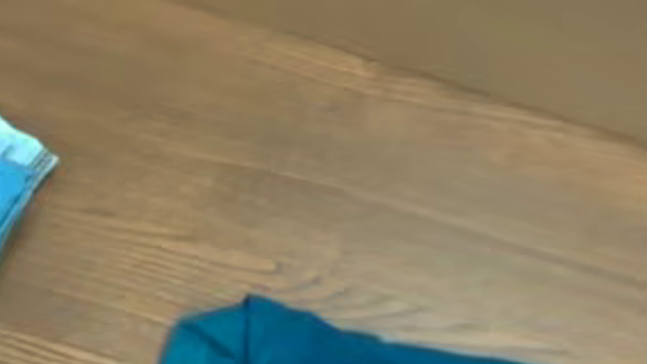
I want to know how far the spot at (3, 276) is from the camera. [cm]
About 60.4 centimetres

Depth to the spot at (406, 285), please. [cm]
About 65.2 centimetres

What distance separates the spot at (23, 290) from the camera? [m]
About 0.600 metres

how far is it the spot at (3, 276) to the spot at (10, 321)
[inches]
About 1.6 inches

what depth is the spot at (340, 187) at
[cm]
About 69.6 centimetres

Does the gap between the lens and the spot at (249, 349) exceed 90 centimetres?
Nope

